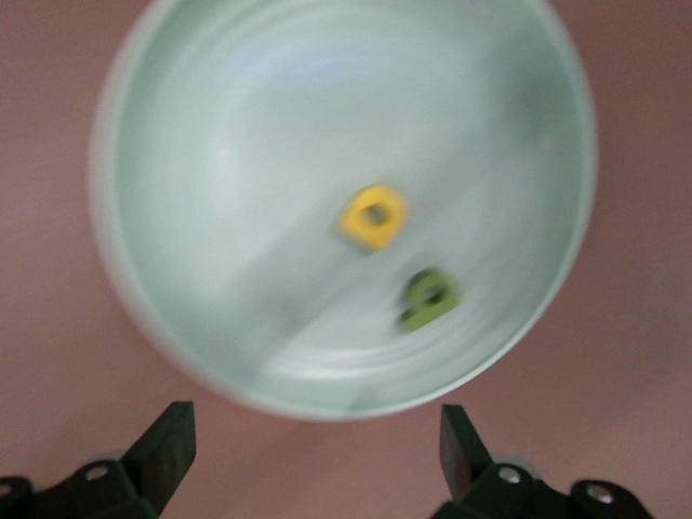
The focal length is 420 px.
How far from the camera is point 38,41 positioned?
0.511 feet

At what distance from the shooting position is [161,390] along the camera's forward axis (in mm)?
210

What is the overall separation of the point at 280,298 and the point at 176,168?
7.3cm

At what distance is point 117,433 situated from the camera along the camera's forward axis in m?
0.214

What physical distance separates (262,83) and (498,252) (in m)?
0.134

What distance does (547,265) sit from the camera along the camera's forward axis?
0.651ft

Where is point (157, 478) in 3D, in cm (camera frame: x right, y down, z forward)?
(-5.6, 6.3, 12.0)

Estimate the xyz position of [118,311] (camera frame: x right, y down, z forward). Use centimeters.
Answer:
(-10.7, 2.4, 19.3)

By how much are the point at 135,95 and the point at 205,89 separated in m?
0.026

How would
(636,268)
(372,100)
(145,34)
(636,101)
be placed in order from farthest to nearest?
(636,268) → (636,101) → (372,100) → (145,34)

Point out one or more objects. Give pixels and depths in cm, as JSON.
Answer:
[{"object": "green plate", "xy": [216, 163], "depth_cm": 17.3}]

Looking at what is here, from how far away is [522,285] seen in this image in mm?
204

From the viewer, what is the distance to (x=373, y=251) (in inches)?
7.82

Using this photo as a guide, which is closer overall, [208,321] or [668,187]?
[208,321]

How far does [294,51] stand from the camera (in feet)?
0.538

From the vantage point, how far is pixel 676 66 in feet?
0.647

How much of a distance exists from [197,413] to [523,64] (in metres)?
0.225

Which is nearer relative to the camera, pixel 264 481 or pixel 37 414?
pixel 37 414
